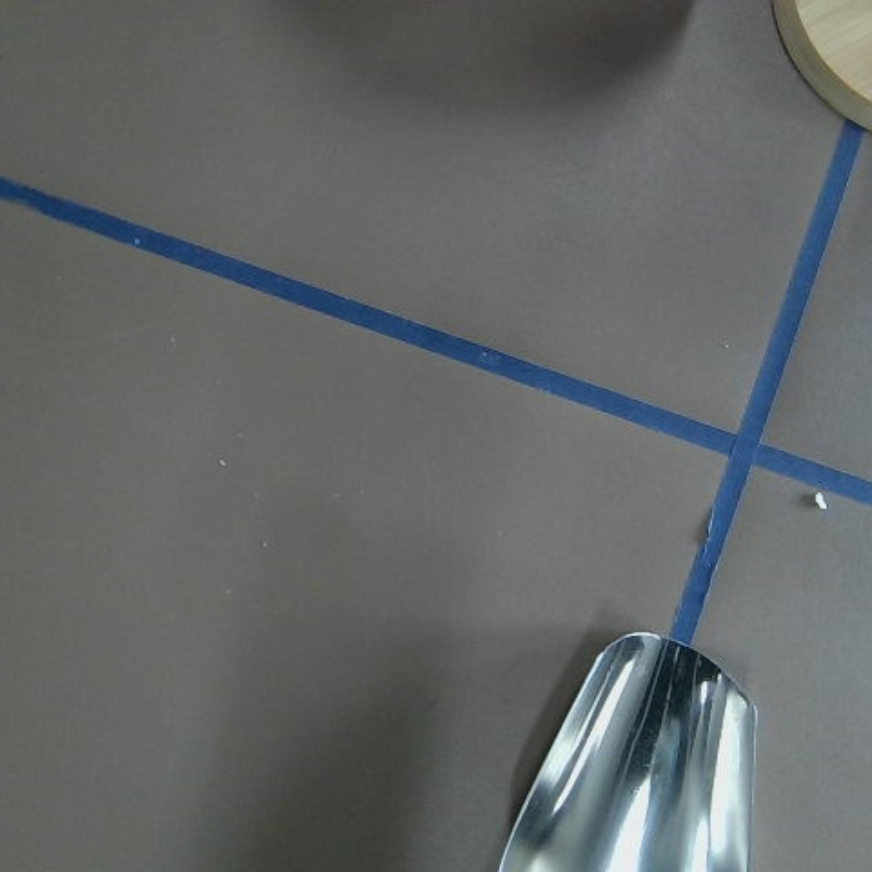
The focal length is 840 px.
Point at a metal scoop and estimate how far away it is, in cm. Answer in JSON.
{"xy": [644, 789], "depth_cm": 33.9}
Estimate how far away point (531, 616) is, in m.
0.36
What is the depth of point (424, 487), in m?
0.37
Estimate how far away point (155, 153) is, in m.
0.38
